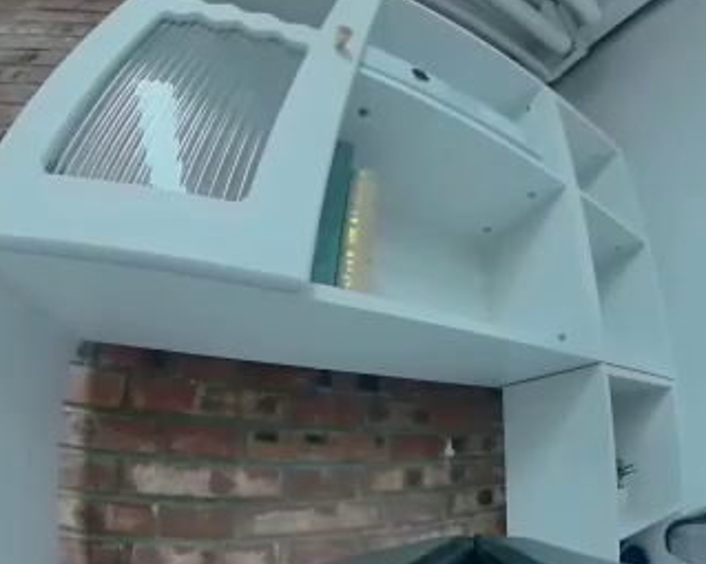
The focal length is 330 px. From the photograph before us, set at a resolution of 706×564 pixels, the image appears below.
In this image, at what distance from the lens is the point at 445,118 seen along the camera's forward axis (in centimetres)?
49.3

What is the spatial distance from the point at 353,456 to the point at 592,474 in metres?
0.404

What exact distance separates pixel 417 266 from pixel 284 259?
0.421m

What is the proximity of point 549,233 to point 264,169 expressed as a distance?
0.490 m

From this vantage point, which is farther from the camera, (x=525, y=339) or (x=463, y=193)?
(x=463, y=193)

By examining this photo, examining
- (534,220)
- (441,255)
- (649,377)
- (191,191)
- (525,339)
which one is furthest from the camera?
(441,255)

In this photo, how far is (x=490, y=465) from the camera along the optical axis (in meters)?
0.606

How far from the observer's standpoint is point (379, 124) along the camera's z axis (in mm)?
525

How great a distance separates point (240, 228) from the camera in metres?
0.287

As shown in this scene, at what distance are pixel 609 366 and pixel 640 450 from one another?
1.000 ft

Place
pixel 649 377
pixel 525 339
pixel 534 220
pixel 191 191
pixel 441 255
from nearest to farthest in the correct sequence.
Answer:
pixel 191 191 < pixel 525 339 < pixel 649 377 < pixel 534 220 < pixel 441 255

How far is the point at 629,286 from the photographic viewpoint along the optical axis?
618 millimetres

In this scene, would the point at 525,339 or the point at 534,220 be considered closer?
the point at 525,339

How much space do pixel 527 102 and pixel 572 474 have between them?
0.826m

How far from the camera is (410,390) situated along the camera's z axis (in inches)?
24.93

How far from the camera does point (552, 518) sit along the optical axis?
375 mm

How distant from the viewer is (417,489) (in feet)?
1.789

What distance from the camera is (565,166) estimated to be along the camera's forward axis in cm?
56.8

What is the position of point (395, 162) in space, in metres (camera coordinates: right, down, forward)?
(0.063, -0.204, 0.585)

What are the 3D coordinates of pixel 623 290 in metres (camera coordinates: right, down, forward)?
(0.624, -0.014, 0.633)

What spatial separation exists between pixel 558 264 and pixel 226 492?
0.666m

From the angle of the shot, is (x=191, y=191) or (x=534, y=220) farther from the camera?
(x=534, y=220)

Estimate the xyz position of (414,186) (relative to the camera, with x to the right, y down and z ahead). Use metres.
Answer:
(0.106, -0.177, 0.629)
